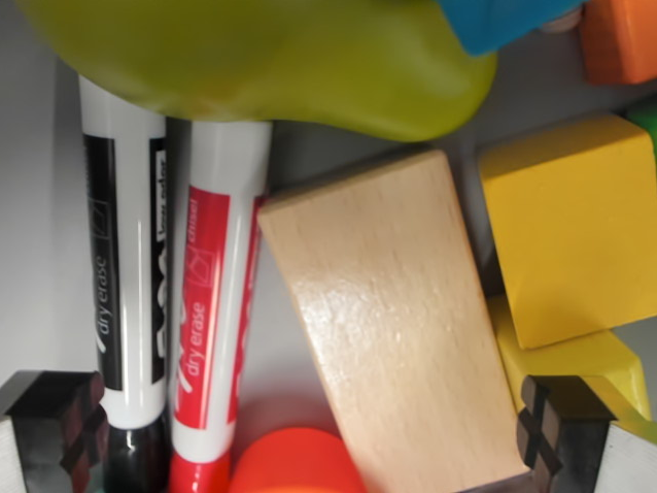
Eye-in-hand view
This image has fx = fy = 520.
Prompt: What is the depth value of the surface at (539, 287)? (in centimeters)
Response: Roughly 11.0 centimeters.

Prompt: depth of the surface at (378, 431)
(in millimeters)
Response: Roughly 136 millimeters.

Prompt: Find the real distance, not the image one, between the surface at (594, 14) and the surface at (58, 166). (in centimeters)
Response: Roughly 13.1 centimeters.

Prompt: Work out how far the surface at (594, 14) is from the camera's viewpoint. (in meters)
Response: Roughly 0.114 meters.

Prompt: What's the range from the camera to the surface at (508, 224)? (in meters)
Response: Roughly 0.106 meters.

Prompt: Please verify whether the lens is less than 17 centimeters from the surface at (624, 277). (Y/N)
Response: Y.

